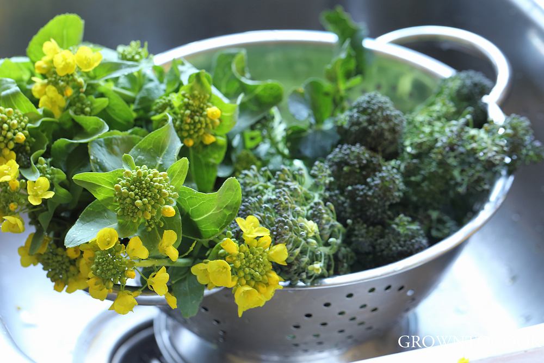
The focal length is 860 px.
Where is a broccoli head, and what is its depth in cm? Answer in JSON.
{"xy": [385, 240], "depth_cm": 58.0}
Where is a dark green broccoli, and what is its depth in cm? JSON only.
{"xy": [295, 222], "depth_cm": 53.0}
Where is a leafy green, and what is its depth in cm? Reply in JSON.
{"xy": [209, 209], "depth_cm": 50.3}
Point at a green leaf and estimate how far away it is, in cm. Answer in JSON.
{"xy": [242, 84], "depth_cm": 62.0}
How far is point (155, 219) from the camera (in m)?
0.485
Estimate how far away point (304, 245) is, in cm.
53.1
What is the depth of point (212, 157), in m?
0.564
